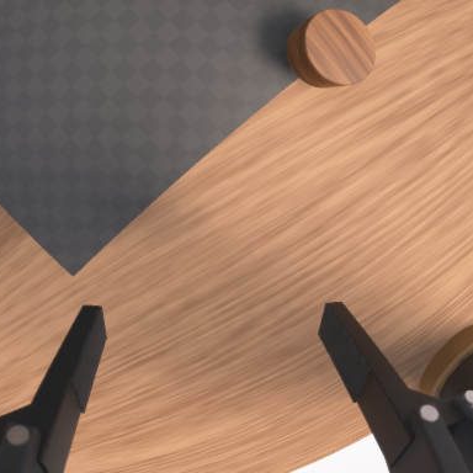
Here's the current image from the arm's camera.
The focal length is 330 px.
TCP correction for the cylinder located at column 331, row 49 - 52mm right, 93mm up
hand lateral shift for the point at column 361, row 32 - 67mm right
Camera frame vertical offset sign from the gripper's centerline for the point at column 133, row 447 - Down
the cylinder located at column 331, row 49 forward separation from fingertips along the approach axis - 49mm
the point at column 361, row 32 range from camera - 108mm
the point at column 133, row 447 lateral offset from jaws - 55mm left
